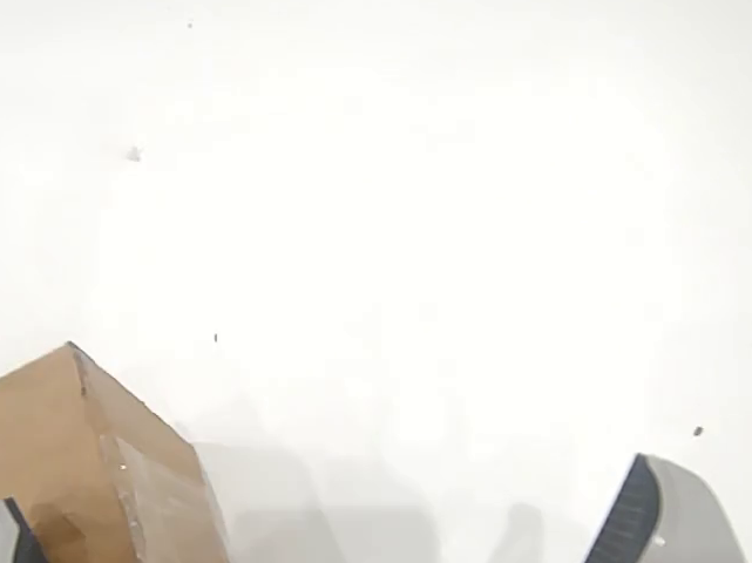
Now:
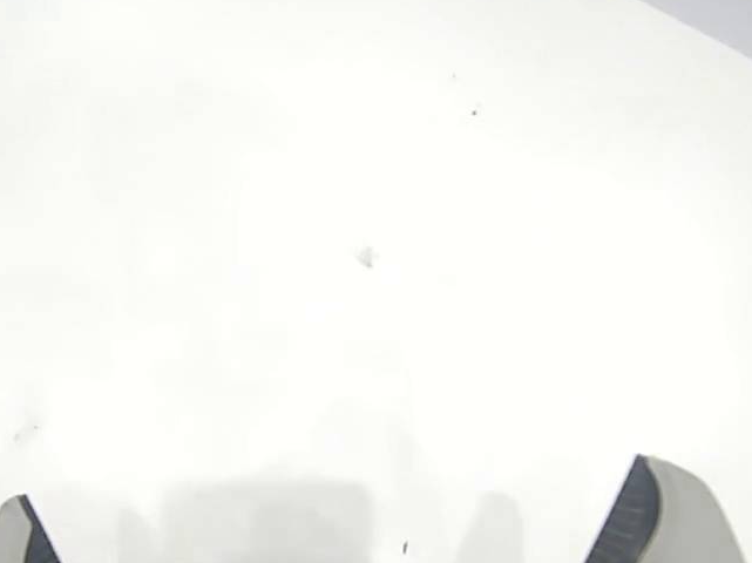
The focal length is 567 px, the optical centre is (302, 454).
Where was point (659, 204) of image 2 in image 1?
[352, 29]
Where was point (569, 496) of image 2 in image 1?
[335, 258]
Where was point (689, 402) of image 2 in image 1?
[413, 156]
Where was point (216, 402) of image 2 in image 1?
[52, 302]
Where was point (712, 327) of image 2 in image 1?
[418, 96]
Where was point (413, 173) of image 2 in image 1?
[156, 87]
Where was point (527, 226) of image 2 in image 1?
[252, 87]
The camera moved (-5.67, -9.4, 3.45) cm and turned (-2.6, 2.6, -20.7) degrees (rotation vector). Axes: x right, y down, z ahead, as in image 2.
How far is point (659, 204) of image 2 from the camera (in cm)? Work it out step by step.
Same point in image 1: (352, 29)
Lens distortion: too large to triangulate
Depth ≈ 21.8 cm
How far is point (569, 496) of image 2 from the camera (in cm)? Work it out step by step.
Same point in image 1: (335, 258)
Lens distortion: small
With the camera's turn undone = (335, 258) rotated by (2.6, -2.6, 20.7) degrees = (383, 250)
Parallax in y = 250 - 496 = -246 px
Pixels from centre = 250 - 454 = -204 px
Depth = (focal length * move down - pixels from centre * move ahead) / parallax = (567 * (-9.4) - (-204) * 3.45) / (-246) = (-5329.8 - (-703.8)) / (-246) = -4626 / (-246) = 18.8 cm
